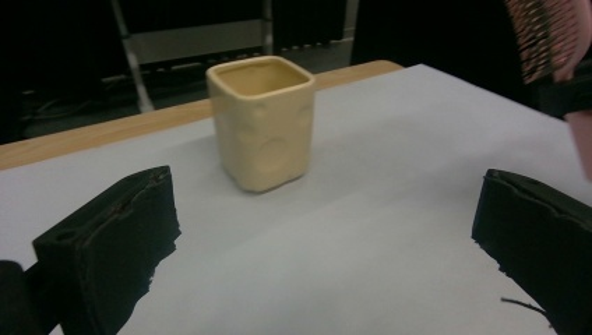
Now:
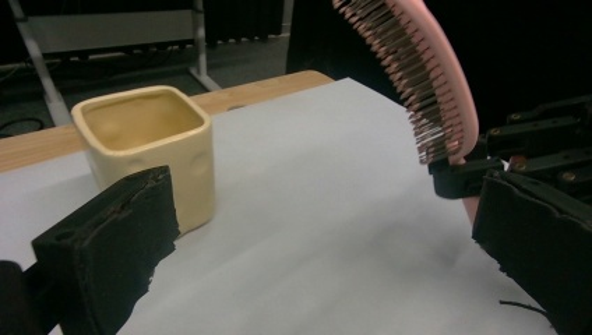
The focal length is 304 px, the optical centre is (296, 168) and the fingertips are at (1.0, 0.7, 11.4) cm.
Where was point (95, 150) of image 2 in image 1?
[231, 96]
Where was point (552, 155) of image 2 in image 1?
out of view
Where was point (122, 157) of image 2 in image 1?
[251, 100]
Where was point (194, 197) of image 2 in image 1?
[296, 148]
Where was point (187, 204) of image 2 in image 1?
[290, 154]
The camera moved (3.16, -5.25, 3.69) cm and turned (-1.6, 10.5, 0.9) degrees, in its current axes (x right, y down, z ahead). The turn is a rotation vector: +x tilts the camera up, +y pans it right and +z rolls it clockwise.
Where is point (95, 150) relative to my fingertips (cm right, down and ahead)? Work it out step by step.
Match in image 1: (231, 96)
Lens distortion: small
Without the rotation = (231, 96) rotated by (1.6, -10.5, -0.9) degrees = (168, 84)
Shift in x = 168 − 95 = 73 px
Pixels from centre = 168 − 296 = -128 px
Depth = (focal length × move right − pixels from centre × move ahead) / shift = (304 × 3.16 − (-128) × 3.69) / 73 = (960.64 − (-472.32)) / 73 = 1432.96 / 73 = 19.6 cm
Right of the camera = (x − centre x) × depth / focal length = (95 − 296) × 19.6 / 304 = -13.0 cm
Down from the camera = (y − centre y) × depth / focal length = (150 − 168) × 19.6 / 304 = -1.2 cm
Offset = (right, down, depth) − fingertips = (-13.0, -1.2, 19.6) − (1.0, 0.7, 11.4) = (-14.0, -1.9, 8.2) cm
Between the fingers? no
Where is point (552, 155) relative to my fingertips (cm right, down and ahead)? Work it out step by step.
Match in image 1: out of view, so can't triangulate
Estimated depth ≈ 17.7 cm
Right of the camera ≈ 15.1 cm
Down from the camera ≈ -0.7 cm
Offset = (right, down, depth) − fingertips = (15.1, -0.7, 17.7) − (1.0, 0.7, 11.4) = (14.1, -1.4, 6.3) cm
Between the fingers? no
